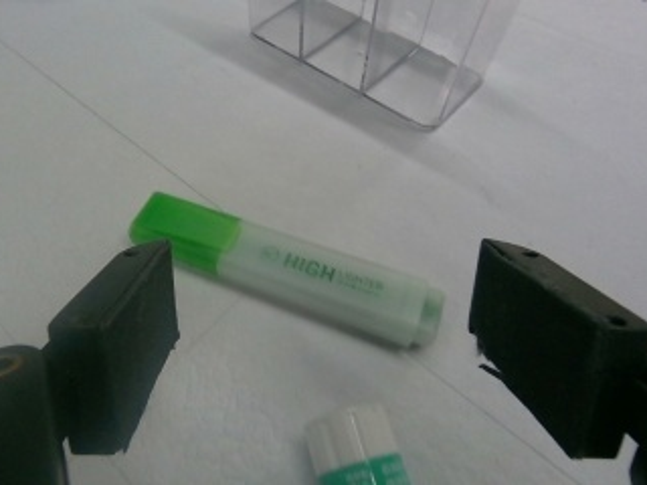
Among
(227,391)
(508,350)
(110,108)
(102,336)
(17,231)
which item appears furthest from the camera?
(110,108)

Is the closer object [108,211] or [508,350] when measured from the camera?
[508,350]

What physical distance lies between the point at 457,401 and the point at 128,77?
22.4 centimetres

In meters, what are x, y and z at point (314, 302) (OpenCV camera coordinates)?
(-0.004, 0.021, 0.159)

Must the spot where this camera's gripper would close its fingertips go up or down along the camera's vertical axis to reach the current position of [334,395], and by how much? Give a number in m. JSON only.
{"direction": "down", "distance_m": 0.046}

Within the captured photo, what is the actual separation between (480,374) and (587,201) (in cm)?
10.1

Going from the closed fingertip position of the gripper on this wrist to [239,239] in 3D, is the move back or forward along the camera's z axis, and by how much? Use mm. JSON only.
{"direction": "forward", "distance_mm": 52}

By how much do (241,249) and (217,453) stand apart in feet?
0.229

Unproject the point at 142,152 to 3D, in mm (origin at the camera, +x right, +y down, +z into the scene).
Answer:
(-87, -43, 203)

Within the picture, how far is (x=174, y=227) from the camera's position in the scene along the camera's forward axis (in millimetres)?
165

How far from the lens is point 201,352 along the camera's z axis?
15.5 centimetres

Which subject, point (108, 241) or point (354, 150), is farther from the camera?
point (354, 150)

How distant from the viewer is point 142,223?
0.166 meters

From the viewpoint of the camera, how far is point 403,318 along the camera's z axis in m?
0.154

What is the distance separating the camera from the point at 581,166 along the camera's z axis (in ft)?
0.712

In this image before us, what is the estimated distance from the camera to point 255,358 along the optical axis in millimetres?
156

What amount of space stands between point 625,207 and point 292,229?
0.148 m

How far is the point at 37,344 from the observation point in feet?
0.493

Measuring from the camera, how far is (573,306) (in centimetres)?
7.5

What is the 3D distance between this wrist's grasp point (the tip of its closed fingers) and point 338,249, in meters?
0.070

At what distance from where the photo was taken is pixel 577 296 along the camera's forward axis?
0.077m

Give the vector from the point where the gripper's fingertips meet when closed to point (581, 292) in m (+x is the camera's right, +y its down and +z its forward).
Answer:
(0.045, 0.002, -0.034)

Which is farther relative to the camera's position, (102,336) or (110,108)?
(110,108)

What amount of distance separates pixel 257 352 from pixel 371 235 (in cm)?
6.8

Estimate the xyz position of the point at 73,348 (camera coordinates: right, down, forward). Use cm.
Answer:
(-3.7, 1.6, 6.3)

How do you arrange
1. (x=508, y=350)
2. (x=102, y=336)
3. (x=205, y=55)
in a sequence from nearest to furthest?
(x=102, y=336) → (x=508, y=350) → (x=205, y=55)

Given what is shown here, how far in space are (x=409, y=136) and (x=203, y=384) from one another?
0.149 meters
